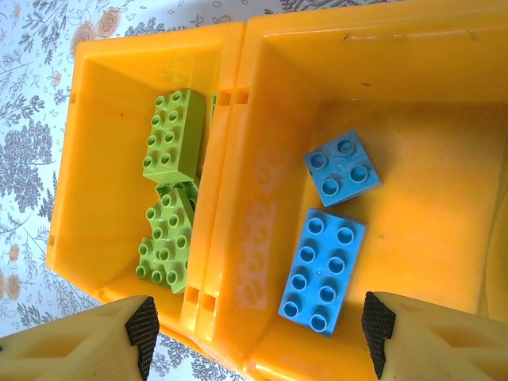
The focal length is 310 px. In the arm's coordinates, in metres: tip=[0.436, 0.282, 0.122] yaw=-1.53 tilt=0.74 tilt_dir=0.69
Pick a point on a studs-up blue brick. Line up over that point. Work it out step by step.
Studs-up blue brick: at (330, 240)
Going straight down, the gripper lands at: (331, 273)
Offset right in the picture ≈ 0.001 m
Offset up in the picture ≈ 0.018 m
Picture right, in the arm's axes = (cos(yaw), sin(yaw)) = (cos(-1.53), sin(-1.53)) = (0.041, -0.999)
Picture up, in the arm's axes = (-sin(yaw), cos(yaw)) = (0.999, 0.041)
Move = offset right × picture right + offset up × picture up = 0.001 × (0.041, -0.999) + 0.018 × (0.999, 0.041) = (0.018, 0.000) m
New position = tip + move = (0.436, 0.282) + (0.018, 0.000) = (0.454, 0.282) m
Distance to move = √(0.018² + 0.000²) = 0.018 m
Lined up already (within 0.02 m)? 0.018 < 0.02, so yes
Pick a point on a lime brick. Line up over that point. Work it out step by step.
Lime brick: at (170, 162)
Going straight down, the gripper lands at: (331, 273)
Offset right in the picture ≈ -0.096 m
Offset up in the picture ≈ 0.068 m
Picture right, in the arm's axes = (cos(yaw), sin(yaw)) = (cos(-1.53), sin(-1.53)) = (0.041, -0.999)
Picture up, in the arm's axes = (-sin(yaw), cos(yaw)) = (0.999, 0.041)
Move = offset right × picture right + offset up × picture up = -0.096 × (0.041, -0.999) + 0.068 × (0.999, 0.041) = (0.064, 0.099) m
New position = tip + move = (0.436, 0.282) + (0.064, 0.099) = (0.500, 0.381) m
Distance to move = √(0.064² + 0.099²) = 0.118 m
Lined up already (within 0.02 m)? 0.118 ≥ 0.02, so no
